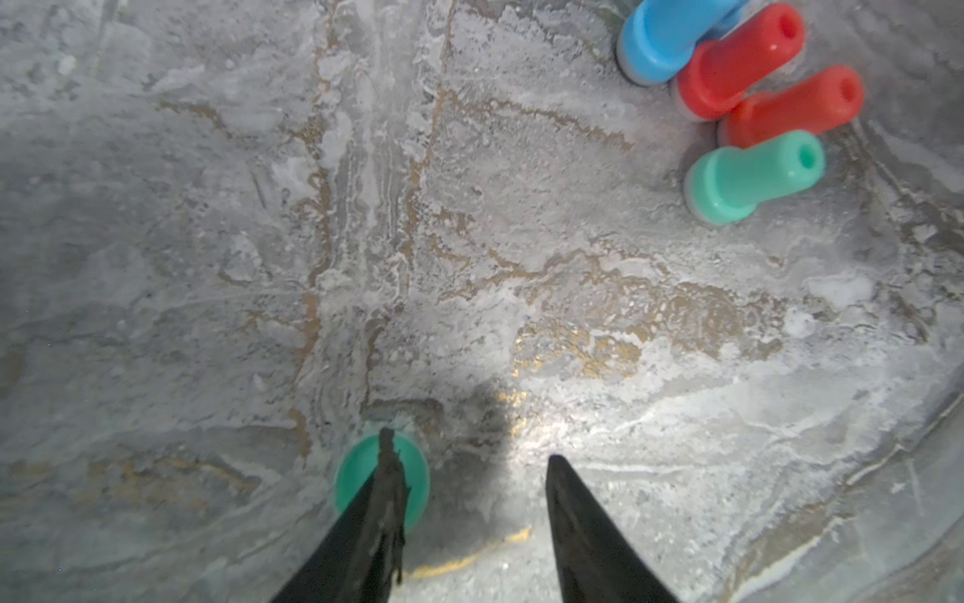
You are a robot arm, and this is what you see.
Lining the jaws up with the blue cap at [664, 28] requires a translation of 6.4 centimeters right and 10.9 centimeters up.
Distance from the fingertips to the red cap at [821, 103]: 15.1 centimeters.
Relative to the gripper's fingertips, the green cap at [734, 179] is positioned 8.8 centimeters right, 6.6 centimeters up and 5.5 centimeters forward.
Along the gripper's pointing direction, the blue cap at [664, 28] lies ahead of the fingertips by 7.6 centimeters.
